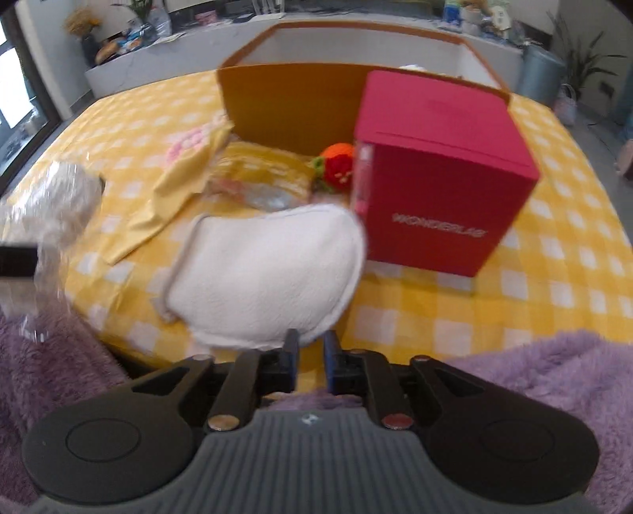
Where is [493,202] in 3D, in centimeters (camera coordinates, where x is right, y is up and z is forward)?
(11.5, 4.1, 16.1)

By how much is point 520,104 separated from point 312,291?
0.58m

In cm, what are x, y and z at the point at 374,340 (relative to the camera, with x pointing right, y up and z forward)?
(4.5, -5.3, 20.9)

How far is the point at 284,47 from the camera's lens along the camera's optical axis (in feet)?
1.20

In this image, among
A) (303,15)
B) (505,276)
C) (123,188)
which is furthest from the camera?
(303,15)

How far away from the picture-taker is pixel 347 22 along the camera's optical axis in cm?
32.0

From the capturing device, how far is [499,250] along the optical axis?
0.24 metres

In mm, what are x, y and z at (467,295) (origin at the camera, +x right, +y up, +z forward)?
(130, -23, 224)

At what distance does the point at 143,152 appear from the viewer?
362 mm

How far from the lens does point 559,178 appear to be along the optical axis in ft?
0.98

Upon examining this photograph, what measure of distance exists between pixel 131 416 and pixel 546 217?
38.9 centimetres

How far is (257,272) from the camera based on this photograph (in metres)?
0.17

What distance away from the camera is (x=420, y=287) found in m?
0.23

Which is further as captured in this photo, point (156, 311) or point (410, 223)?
point (156, 311)

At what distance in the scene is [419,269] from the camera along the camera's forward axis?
23.8 centimetres

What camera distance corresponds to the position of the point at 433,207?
179 mm

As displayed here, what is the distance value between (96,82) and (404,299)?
284.1cm

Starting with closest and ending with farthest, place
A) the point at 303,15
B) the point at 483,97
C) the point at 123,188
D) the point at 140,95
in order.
the point at 483,97
the point at 123,188
the point at 140,95
the point at 303,15

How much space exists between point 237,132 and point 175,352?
23.9 cm

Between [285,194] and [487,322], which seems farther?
[285,194]

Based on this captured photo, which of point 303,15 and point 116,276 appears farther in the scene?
point 303,15

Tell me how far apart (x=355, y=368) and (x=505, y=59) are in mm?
1842

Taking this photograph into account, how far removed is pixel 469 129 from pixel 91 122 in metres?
0.75
